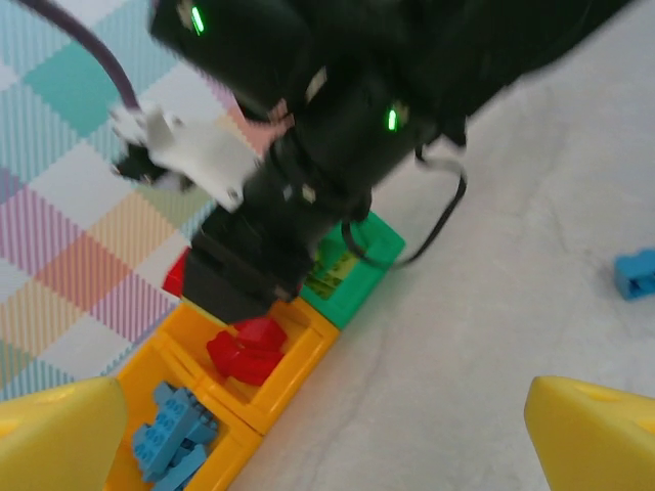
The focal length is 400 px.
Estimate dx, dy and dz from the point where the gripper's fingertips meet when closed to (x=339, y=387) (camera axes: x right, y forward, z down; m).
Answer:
(0.016, 0.298, 0.102)

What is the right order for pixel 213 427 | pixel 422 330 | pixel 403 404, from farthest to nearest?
pixel 213 427
pixel 422 330
pixel 403 404

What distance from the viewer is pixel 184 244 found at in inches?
24.82

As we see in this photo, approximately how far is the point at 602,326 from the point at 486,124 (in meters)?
0.330

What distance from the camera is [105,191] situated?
544 millimetres

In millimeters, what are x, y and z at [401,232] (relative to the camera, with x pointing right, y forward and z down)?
(97, 489, -17)

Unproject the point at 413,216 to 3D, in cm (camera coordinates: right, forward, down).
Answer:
(11.4, 49.8, -3.8)

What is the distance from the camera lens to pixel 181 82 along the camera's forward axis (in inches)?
21.76

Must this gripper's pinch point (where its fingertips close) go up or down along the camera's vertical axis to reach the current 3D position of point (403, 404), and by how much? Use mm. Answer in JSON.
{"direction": "down", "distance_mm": 102}

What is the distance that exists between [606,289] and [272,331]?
31.6 cm

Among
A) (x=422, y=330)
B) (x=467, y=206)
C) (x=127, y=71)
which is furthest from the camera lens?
(x=127, y=71)

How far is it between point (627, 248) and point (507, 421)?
18.6cm

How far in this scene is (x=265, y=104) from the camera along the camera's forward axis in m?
0.165

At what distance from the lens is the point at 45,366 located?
573mm

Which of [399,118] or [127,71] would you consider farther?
[127,71]

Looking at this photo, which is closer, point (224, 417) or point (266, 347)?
point (224, 417)

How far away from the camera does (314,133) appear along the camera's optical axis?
183mm

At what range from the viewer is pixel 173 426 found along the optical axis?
0.388m

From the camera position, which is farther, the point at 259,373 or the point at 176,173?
the point at 259,373

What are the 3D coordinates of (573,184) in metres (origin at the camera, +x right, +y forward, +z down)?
(0.262, 0.414, -0.065)

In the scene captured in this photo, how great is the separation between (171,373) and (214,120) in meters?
0.360

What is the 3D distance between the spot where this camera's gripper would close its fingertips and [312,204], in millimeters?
123

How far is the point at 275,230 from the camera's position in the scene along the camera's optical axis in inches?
8.59

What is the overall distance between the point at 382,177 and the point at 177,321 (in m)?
0.354

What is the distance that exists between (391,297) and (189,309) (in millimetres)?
234

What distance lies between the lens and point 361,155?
0.181 meters

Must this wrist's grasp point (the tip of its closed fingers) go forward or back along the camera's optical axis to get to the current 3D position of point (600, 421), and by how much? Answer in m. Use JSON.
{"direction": "back", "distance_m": 0.023}
